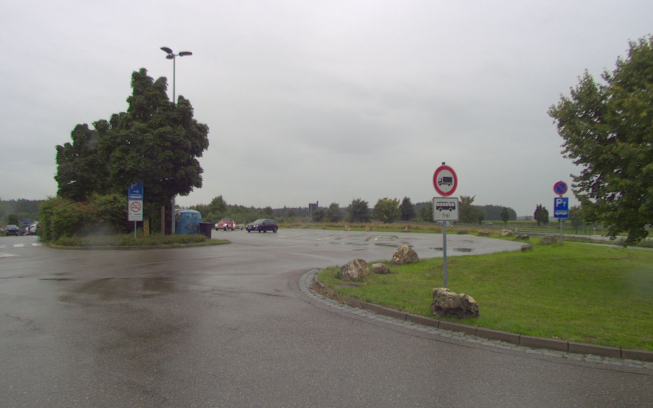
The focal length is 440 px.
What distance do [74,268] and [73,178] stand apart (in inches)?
663

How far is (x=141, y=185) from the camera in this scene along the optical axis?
1927 centimetres

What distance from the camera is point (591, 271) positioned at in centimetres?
1206

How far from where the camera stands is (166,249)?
18538 millimetres

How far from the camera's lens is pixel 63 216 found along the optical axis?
69.0 ft

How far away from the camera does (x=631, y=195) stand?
9.51 meters

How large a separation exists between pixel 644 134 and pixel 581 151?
121 centimetres

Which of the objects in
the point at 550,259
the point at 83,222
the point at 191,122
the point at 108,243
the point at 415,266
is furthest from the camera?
the point at 83,222

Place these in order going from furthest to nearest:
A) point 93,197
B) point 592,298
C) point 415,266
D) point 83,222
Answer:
point 93,197, point 83,222, point 415,266, point 592,298

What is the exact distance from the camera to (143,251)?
18.1 metres

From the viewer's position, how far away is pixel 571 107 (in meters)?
11.6

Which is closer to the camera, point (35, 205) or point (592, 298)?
point (592, 298)

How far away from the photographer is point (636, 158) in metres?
10.2

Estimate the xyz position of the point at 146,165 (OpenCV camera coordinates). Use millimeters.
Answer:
(-7838, -1627, 18766)

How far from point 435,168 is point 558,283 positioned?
4.67 metres

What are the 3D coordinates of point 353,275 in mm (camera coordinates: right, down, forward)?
(568, 1528, 9661)

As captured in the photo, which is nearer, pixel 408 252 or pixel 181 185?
pixel 408 252

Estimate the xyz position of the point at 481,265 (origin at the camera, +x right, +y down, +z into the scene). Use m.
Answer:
(4.10, 1.58, 11.95)

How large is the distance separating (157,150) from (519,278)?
48.9 ft

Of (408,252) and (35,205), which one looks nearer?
(408,252)

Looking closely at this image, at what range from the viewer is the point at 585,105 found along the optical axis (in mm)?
11339

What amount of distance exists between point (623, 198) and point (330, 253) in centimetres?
957

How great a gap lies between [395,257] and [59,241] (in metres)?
16.0
